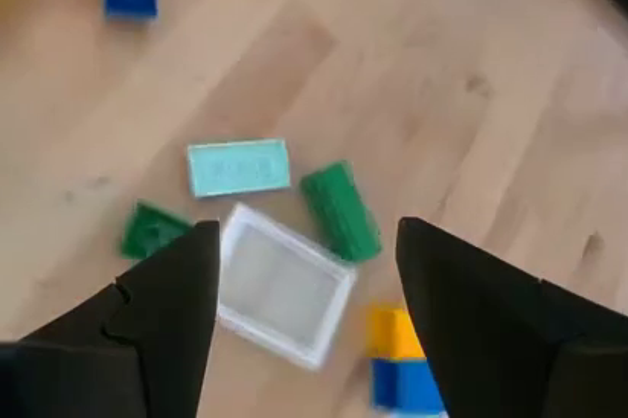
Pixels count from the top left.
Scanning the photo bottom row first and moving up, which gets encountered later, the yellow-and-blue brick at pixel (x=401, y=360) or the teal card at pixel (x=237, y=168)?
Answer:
the teal card
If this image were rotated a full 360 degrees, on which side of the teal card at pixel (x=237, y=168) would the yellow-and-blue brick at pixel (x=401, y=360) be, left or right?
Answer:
right
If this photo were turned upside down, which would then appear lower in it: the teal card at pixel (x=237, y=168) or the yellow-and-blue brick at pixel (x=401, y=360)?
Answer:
the teal card
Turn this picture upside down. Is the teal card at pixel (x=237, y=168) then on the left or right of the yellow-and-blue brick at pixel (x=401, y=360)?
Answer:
right
